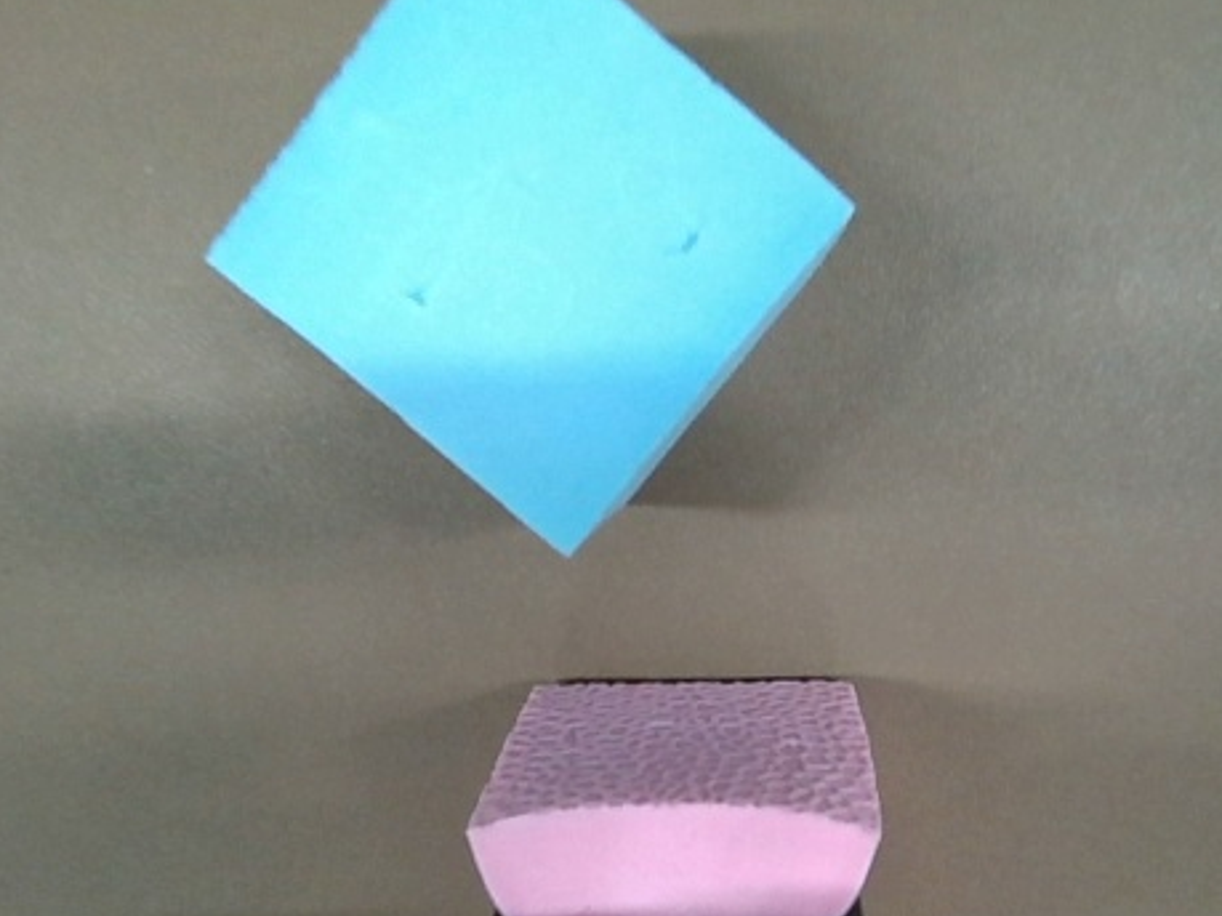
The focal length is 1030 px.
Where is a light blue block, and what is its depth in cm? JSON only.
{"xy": [523, 219], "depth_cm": 13.1}
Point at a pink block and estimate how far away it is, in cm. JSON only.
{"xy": [672, 832], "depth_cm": 14.0}
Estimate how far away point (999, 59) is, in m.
0.182
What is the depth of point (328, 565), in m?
0.198
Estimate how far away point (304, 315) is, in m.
0.134
